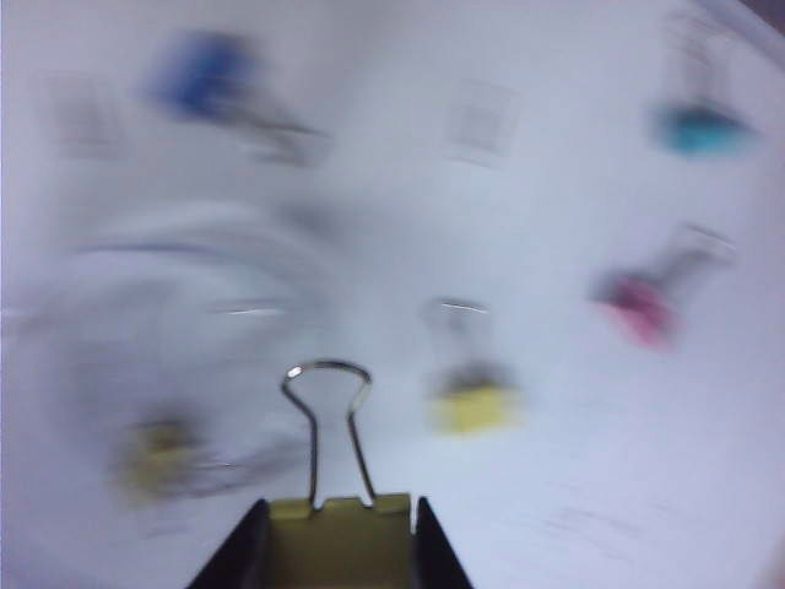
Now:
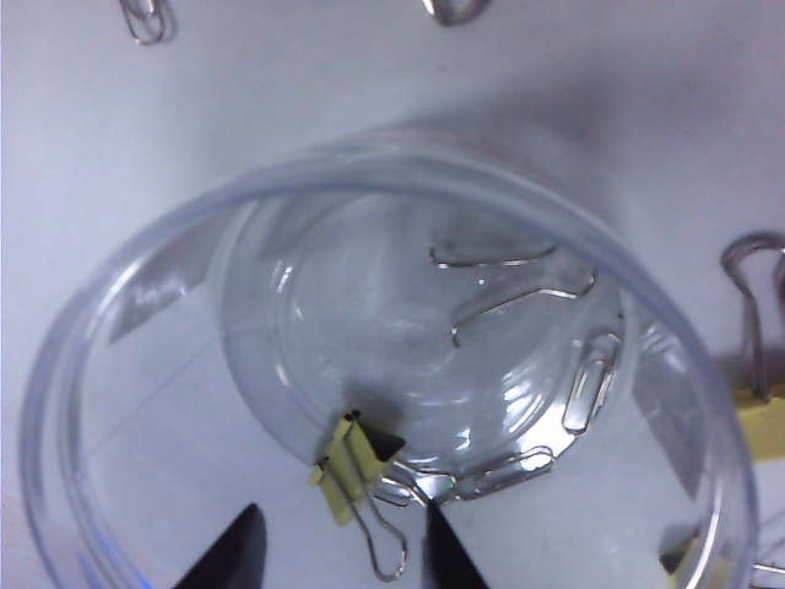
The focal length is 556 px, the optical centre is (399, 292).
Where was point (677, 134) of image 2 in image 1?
[393, 230]
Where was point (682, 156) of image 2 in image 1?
[397, 243]
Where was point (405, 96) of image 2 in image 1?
[233, 201]
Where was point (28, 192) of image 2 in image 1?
out of view
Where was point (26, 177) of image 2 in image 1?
out of view
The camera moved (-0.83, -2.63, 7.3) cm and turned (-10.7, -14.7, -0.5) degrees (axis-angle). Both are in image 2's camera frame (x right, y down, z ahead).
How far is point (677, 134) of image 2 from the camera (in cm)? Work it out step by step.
Match in image 1: (393, 230)
Lens distortion: small
Corrected for the turn = (393, 230) rotated by (10.7, 14.7, 0.5) degrees = (543, 118)
Parallax in x = 543 - 677 = -134 px
Pixels from centre = 543 - 399 = 144 px
Depth = (focal length × move right - pixels from centre × move ahead) / parallax = (556 × (-0.83) - 144 × 7.3) / (-134) = (-461.48 - 1051.2) / (-134) = -1512.68 / (-134) = 11.3 cm
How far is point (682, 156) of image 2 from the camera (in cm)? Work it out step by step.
Match in image 1: (397, 243)
Lens distortion: small
Corrected for the turn = (397, 243) rotated by (10.7, 14.7, 0.5) degrees = (547, 132)
Parallax in x = 547 - 682 = -135 px
Pixels from centre = 547 - 399 = 148 px
Depth = (focal length × move right - pixels from centre × move ahead) / parallax = (556 × (-0.83) - 148 × 7.3) / (-135) = (-461.48 - 1080.4) / (-135) = -1541.88 / (-135) = 11.4 cm
